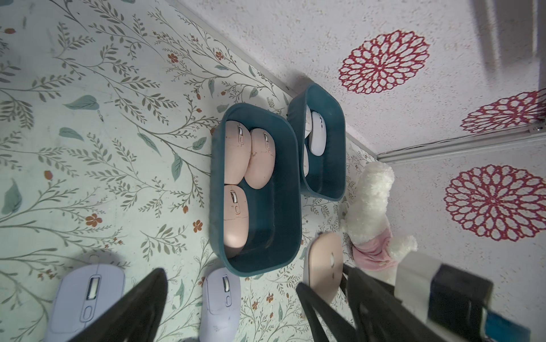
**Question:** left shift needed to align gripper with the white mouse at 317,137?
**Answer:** no

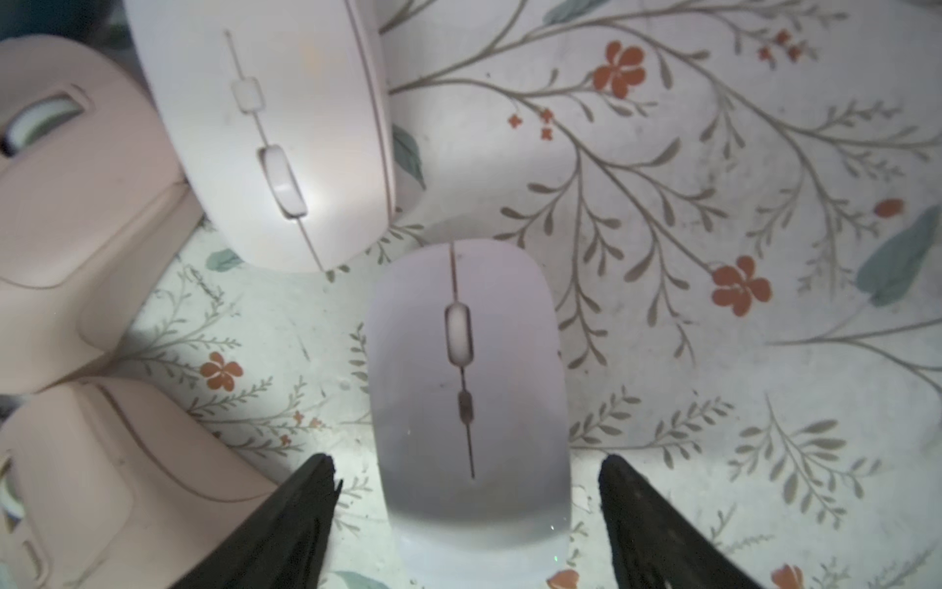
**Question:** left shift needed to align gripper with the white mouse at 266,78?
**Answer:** yes

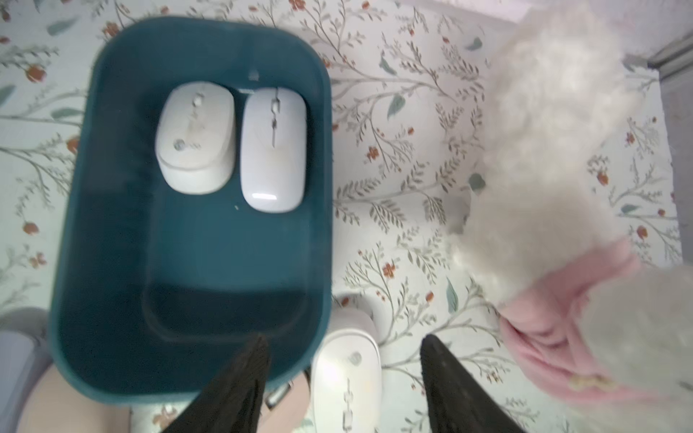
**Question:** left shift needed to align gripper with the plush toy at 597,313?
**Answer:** no

